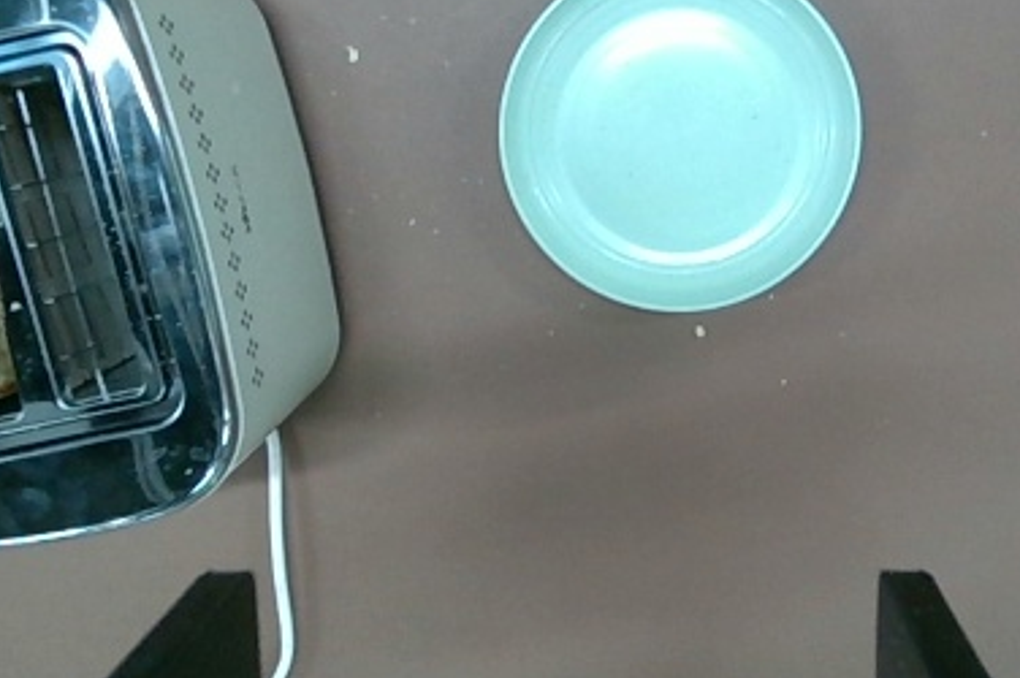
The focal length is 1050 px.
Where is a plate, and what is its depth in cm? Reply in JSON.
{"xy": [679, 131], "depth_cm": 59.5}
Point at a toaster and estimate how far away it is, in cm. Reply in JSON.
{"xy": [101, 90], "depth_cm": 41.3}
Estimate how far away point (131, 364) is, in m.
0.43
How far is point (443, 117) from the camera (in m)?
0.60
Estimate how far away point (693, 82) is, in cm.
59.1
